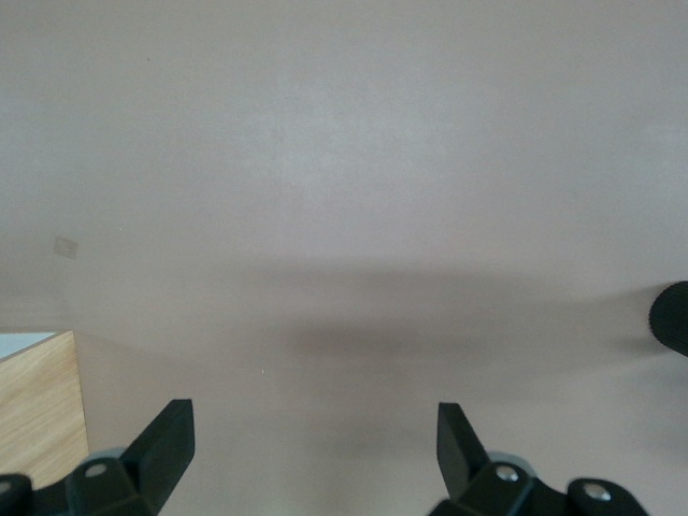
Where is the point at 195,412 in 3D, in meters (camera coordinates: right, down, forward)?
(-0.208, 0.209, 0.568)

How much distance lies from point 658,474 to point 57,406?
0.813 meters

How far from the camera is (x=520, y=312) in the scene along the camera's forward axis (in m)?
0.543

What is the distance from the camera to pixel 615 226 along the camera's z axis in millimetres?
524

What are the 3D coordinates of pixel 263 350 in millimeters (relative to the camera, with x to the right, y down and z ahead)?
(-110, 121, 554)

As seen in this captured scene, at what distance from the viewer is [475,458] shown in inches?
4.56

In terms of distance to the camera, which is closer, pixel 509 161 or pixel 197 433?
pixel 509 161

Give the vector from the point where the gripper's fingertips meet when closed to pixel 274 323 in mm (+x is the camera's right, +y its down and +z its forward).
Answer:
(-84, 23, 384)

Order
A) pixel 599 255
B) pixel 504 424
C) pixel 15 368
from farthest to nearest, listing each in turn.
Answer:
pixel 504 424
pixel 599 255
pixel 15 368

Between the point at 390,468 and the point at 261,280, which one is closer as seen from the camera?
the point at 261,280

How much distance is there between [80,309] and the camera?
546 millimetres

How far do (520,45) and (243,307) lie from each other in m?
0.471

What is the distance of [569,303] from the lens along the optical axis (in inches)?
21.29

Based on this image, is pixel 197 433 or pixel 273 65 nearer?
pixel 273 65

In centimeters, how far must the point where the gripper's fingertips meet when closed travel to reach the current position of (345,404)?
42.4

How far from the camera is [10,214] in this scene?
0.528m

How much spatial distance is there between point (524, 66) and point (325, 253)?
0.331 meters

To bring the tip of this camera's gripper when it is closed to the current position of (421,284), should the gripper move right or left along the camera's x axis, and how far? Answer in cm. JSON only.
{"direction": "right", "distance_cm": 10.8}

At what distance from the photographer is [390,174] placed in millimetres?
517

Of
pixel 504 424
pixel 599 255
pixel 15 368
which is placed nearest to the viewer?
pixel 15 368

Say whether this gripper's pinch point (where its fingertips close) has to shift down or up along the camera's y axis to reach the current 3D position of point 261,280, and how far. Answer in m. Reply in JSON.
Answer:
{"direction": "up", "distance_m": 0.034}

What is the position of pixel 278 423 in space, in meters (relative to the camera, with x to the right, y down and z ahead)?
(-0.093, 0.224, 0.570)

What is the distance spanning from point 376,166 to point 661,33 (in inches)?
14.51

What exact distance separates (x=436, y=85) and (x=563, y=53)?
15.5 centimetres

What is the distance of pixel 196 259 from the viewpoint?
535mm

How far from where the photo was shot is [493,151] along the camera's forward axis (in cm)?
51.1

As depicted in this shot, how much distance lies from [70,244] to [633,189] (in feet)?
2.365
